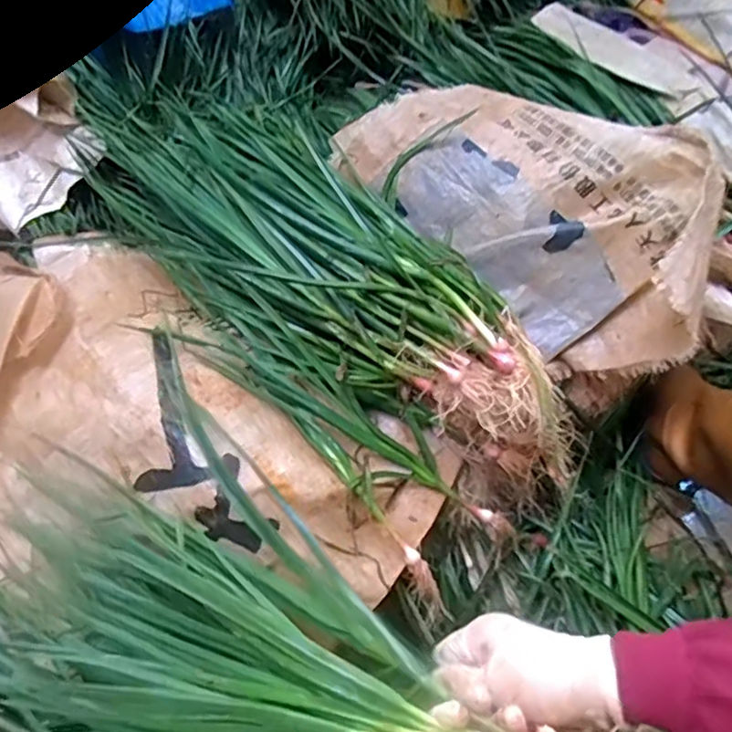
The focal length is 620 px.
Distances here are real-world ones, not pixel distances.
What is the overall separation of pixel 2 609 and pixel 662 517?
0.736 meters

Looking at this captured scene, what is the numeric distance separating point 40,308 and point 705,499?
0.811 m

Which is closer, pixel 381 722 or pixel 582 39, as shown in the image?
pixel 381 722

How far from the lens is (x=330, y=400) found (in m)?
0.624

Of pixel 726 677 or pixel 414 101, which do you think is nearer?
pixel 726 677

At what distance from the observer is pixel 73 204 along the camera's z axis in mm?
823

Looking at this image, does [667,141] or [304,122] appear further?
[304,122]

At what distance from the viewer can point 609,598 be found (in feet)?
2.143

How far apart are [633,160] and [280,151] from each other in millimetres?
395

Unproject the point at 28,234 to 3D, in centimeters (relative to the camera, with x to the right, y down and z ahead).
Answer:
(-42.8, -16.7, 78.7)

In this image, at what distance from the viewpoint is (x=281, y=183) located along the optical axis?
69.0cm

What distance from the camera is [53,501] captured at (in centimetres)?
58.0

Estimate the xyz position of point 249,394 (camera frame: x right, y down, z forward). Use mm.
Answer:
(-113, 28, 602)

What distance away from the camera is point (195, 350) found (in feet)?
1.976

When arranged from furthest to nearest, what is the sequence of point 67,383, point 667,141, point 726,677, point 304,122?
point 304,122, point 667,141, point 67,383, point 726,677

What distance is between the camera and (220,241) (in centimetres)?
67.4

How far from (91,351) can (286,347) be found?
0.184m

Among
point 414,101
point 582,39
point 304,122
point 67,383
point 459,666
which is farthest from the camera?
point 582,39

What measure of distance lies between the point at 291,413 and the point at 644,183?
0.436 metres

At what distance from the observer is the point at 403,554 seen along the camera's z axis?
57.8 centimetres

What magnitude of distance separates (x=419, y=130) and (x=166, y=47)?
1.144 ft

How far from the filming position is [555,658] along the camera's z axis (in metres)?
0.396

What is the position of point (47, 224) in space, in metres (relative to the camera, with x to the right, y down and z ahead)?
(-0.411, -0.182, 0.800)
